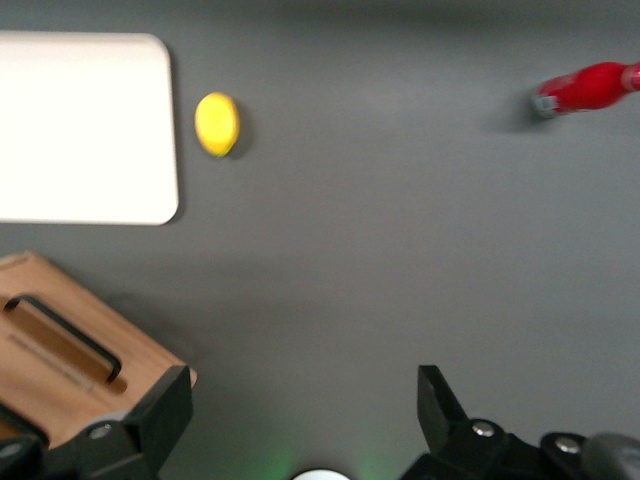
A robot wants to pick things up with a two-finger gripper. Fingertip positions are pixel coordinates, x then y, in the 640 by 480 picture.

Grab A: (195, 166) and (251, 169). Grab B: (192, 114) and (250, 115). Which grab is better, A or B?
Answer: B

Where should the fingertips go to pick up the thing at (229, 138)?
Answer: [[198, 141], [250, 123]]

